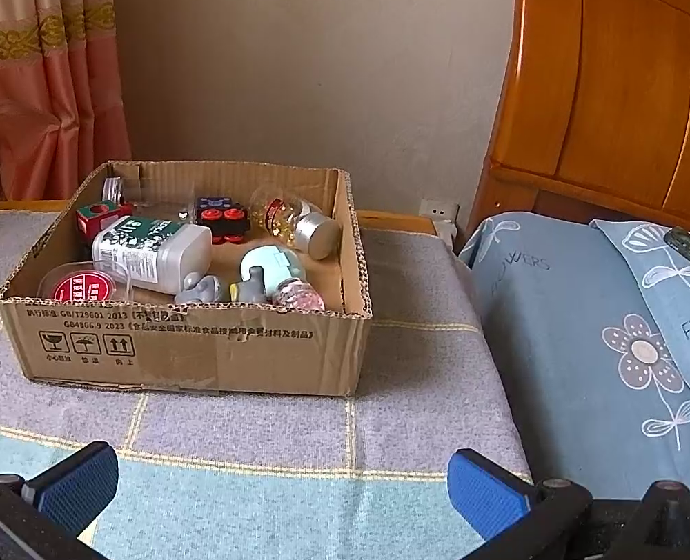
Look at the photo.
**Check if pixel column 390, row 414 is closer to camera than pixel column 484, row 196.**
yep

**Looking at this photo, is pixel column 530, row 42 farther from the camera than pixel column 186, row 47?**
nope

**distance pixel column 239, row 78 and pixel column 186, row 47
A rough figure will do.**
13 centimeters

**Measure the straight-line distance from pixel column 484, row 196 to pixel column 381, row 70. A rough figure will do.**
32 centimeters

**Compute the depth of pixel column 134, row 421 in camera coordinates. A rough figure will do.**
32 centimeters

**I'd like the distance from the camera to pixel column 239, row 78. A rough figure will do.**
98 centimeters

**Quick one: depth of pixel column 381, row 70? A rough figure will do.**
97 centimeters

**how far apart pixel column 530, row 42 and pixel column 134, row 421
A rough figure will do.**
81 centimeters

